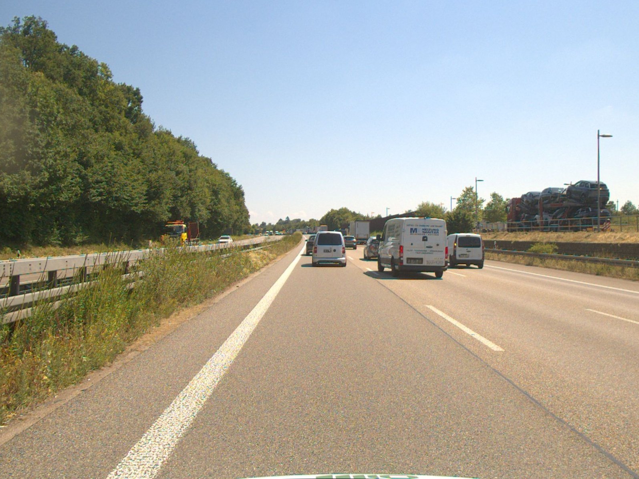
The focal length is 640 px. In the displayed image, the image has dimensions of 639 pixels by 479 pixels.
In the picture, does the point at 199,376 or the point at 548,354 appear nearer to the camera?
the point at 199,376

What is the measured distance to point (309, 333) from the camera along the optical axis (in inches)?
412

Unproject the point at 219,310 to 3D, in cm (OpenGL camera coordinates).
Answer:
(-209, -142, -1357)

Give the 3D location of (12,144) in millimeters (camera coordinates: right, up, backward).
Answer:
(-24169, 7168, -51317)

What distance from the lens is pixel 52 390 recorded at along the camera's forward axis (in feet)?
21.7

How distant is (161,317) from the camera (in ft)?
38.3

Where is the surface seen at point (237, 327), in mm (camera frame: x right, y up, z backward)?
(-1408, -1432, -11050)

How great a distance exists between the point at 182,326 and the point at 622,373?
23.8 feet

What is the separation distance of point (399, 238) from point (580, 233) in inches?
944

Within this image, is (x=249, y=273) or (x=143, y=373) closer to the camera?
(x=143, y=373)

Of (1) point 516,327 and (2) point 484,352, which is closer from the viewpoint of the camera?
(2) point 484,352

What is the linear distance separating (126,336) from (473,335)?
542 cm

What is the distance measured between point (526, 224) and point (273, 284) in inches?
1867

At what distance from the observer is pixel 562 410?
5925mm

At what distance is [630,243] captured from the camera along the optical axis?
33708 mm

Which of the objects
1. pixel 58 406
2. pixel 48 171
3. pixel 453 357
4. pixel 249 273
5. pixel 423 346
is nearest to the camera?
pixel 58 406

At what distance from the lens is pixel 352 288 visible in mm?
19507

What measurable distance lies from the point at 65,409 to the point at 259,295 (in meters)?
11.0

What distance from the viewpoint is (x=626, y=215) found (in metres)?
38.4

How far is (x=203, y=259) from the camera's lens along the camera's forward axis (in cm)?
1904

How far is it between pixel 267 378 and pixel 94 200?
224 feet

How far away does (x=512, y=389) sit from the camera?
682 cm

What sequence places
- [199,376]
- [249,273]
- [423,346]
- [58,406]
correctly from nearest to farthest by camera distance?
[58,406]
[199,376]
[423,346]
[249,273]
